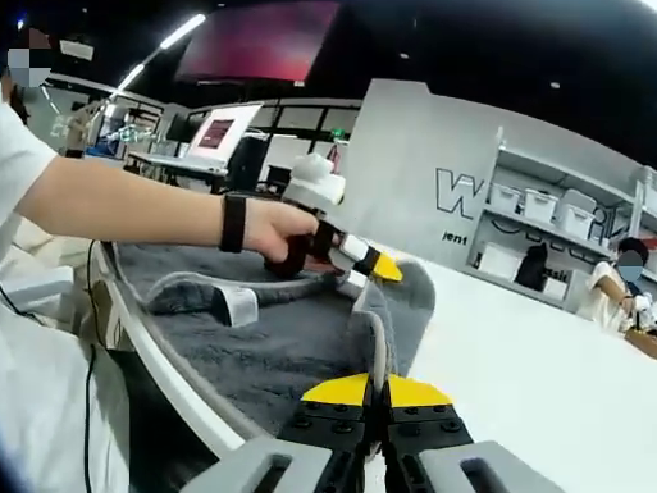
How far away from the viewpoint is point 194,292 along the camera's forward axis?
0.21 meters

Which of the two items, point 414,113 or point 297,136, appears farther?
point 297,136

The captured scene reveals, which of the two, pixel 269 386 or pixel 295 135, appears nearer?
pixel 269 386

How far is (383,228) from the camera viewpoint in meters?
2.88

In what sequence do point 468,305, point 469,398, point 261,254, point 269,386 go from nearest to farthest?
1. point 269,386
2. point 469,398
3. point 261,254
4. point 468,305

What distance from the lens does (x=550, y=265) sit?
1.99 m

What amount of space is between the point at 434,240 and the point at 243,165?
224.1cm

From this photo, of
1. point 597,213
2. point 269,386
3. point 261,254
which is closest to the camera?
point 269,386

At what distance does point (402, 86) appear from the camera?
9.119ft

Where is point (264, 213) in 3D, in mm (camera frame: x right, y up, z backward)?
(-72, 37, -297)

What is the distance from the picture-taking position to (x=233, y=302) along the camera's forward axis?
224 mm

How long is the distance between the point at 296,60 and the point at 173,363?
2.633 feet

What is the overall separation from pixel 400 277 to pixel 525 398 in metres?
0.21

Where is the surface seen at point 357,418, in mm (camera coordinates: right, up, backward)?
(8, -55, -73)

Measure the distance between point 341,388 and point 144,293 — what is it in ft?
0.66

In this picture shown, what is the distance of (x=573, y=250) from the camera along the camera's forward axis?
1.86m

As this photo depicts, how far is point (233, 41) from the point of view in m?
0.70

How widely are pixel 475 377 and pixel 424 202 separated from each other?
2717 mm

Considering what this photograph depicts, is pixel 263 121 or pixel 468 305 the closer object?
pixel 468 305

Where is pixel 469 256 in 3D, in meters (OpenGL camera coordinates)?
(1.244, -0.088, -2.175)

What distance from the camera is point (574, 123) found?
178.3cm

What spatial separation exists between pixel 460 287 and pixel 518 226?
2.08 meters

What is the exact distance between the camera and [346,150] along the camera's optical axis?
3.06m
